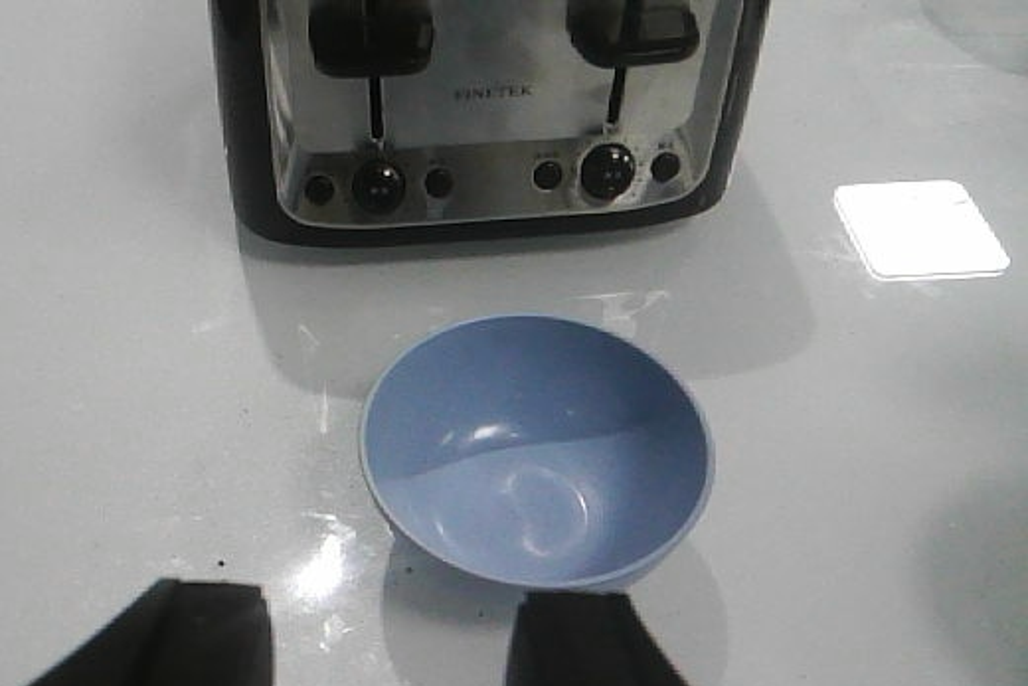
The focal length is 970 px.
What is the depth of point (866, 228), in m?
0.53
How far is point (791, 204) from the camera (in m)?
0.55
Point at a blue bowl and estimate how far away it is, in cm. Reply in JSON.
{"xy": [534, 449], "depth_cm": 43.0}
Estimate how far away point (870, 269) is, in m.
0.51
